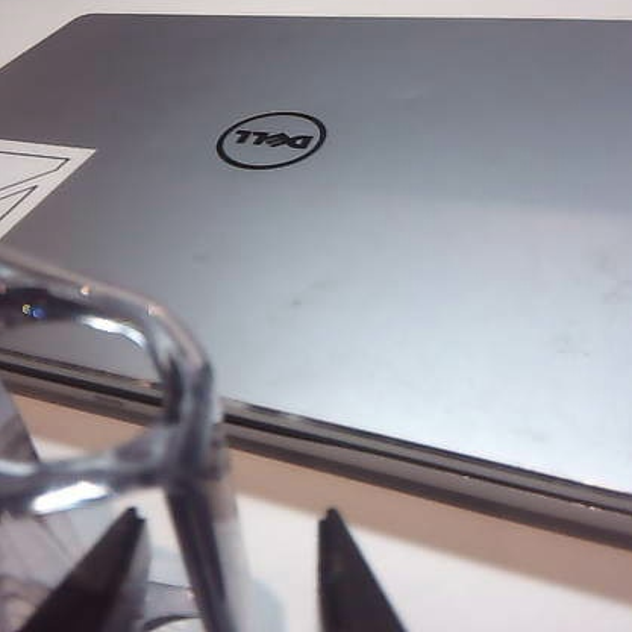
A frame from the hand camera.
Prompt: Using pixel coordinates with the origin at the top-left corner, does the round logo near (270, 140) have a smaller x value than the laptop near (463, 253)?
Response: yes

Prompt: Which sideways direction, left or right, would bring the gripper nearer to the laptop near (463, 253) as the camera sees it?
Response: right

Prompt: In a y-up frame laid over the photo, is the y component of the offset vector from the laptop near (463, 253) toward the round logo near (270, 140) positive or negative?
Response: positive

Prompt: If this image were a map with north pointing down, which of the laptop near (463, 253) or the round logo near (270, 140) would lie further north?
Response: the laptop

